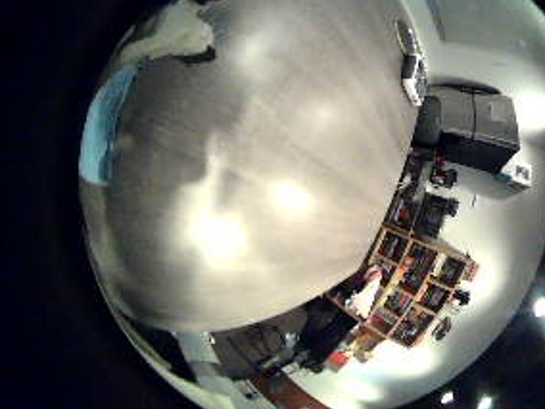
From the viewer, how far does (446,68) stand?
0.267 m

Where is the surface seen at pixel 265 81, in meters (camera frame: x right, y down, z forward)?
(-0.022, -0.138, 0.139)

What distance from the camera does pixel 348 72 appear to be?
15.9 centimetres

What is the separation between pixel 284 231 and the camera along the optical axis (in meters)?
0.237

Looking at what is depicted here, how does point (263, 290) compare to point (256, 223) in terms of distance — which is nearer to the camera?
point (256, 223)

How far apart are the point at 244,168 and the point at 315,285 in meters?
0.333

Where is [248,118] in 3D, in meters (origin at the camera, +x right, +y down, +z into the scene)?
(-0.034, -0.093, 0.152)

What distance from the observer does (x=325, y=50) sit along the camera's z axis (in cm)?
13.3

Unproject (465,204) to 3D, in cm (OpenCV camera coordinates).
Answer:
(227.4, 13.8, 68.3)

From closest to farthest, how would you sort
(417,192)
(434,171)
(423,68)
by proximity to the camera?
(423,68) < (434,171) < (417,192)

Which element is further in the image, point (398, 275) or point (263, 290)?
point (398, 275)

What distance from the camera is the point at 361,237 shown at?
385 mm

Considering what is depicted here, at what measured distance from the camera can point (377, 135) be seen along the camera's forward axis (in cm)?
24.9

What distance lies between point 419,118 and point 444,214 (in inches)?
45.85

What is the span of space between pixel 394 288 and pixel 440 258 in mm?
724

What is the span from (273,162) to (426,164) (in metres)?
2.334

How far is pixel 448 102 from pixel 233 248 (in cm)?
251.1

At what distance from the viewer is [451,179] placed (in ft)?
2.388

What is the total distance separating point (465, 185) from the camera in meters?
0.675

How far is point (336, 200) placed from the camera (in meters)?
0.266

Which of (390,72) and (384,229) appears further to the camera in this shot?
(384,229)

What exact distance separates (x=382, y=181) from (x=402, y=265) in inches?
67.29

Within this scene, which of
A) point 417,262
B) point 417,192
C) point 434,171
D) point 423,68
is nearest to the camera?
point 423,68
